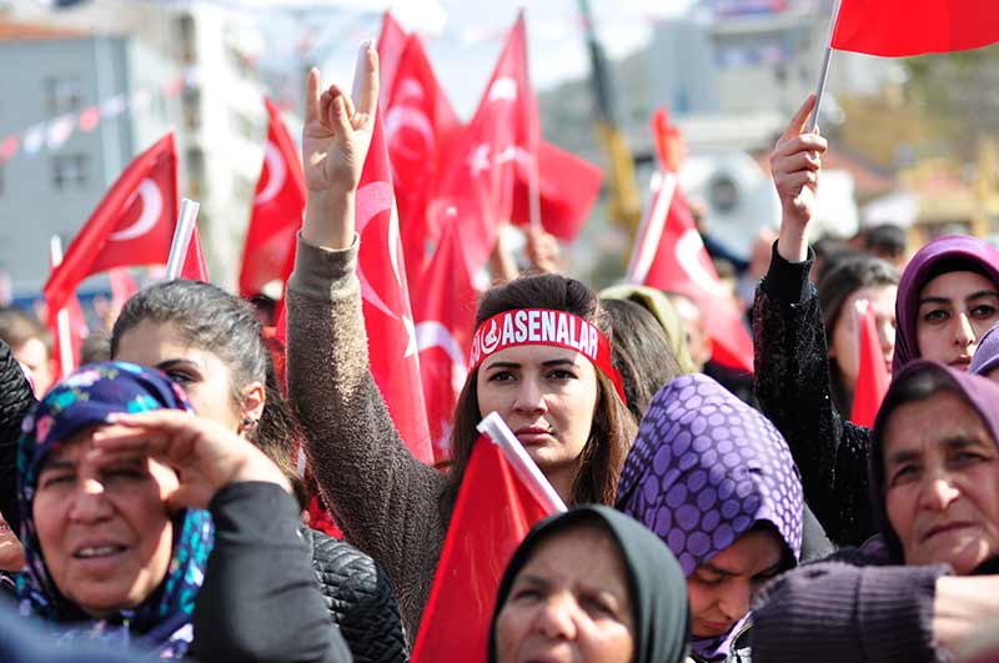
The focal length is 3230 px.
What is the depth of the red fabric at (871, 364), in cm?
953.5
